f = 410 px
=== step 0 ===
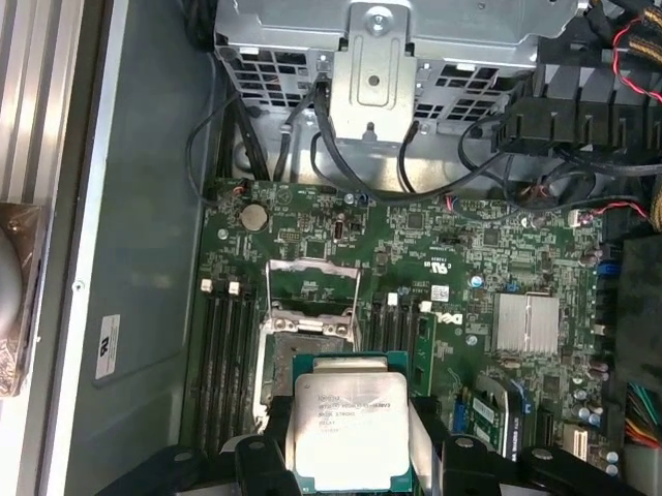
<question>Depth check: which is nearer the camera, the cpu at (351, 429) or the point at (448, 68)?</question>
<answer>The cpu at (351, 429)</answer>
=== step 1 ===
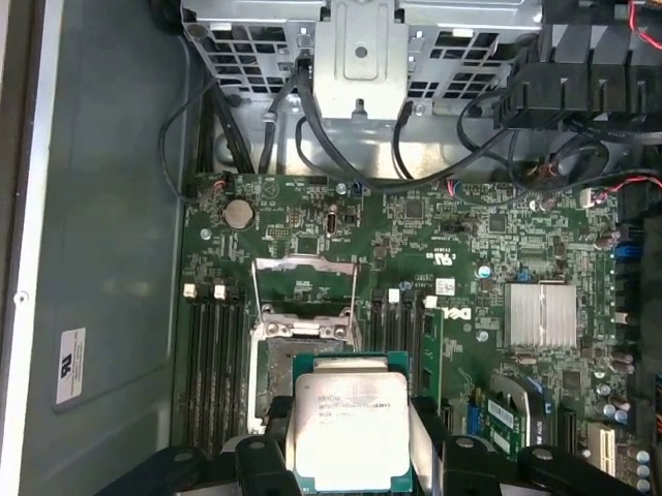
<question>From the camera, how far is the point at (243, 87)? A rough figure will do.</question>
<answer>12 inches</answer>
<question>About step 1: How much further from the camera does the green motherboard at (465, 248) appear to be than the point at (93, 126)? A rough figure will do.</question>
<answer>4 inches</answer>
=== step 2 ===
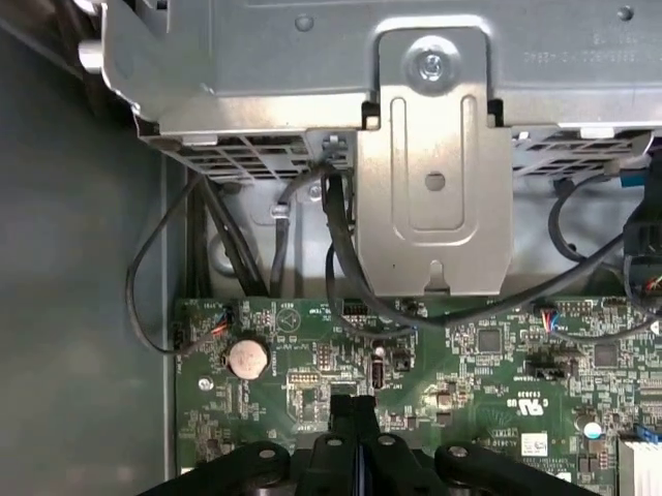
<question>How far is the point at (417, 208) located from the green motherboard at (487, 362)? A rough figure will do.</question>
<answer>5 inches</answer>
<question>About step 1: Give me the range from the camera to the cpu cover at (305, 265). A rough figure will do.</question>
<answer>11 inches</answer>
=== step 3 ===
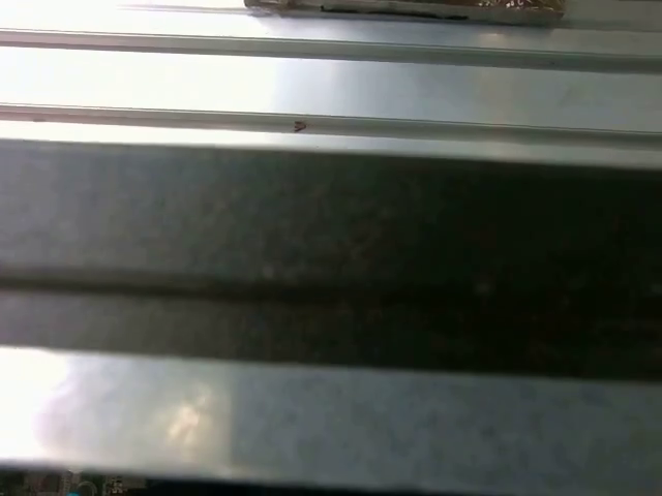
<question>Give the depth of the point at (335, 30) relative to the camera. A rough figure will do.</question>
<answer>8 inches</answer>
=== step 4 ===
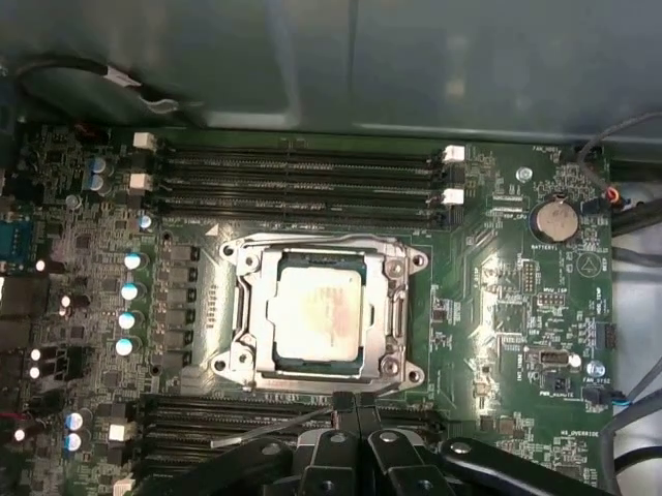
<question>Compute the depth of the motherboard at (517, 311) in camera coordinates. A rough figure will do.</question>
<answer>8 inches</answer>
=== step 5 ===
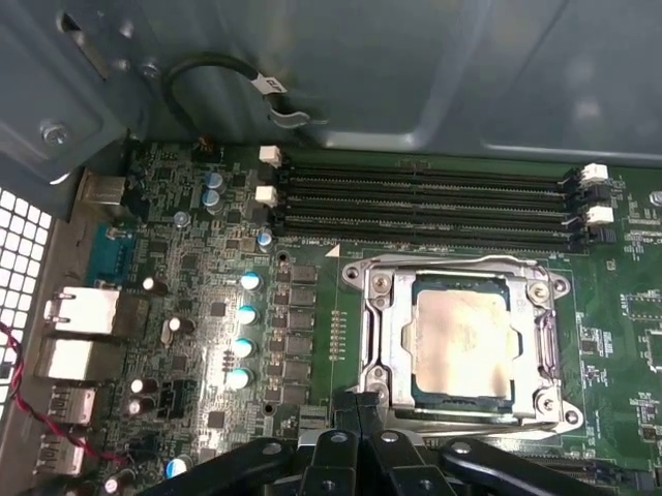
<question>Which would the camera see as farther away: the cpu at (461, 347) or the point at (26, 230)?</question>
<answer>The cpu at (461, 347)</answer>
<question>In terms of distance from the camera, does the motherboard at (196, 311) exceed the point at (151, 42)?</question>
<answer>Yes</answer>
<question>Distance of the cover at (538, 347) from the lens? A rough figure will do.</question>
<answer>7 inches</answer>
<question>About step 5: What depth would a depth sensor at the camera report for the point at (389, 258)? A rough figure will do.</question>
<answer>7 inches</answer>
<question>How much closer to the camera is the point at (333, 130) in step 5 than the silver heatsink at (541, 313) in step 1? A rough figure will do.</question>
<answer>3 inches</answer>
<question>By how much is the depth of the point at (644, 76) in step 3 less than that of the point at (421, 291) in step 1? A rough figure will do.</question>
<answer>3 inches</answer>
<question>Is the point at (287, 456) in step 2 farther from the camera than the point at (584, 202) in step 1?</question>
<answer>No</answer>
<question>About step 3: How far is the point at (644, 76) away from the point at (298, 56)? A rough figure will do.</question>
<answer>7 inches</answer>
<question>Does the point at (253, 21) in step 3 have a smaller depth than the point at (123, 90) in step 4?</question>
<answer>No</answer>
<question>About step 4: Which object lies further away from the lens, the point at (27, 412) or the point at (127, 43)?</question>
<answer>The point at (27, 412)</answer>
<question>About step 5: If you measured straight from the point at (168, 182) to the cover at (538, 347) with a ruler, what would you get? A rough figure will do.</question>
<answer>7 inches</answer>
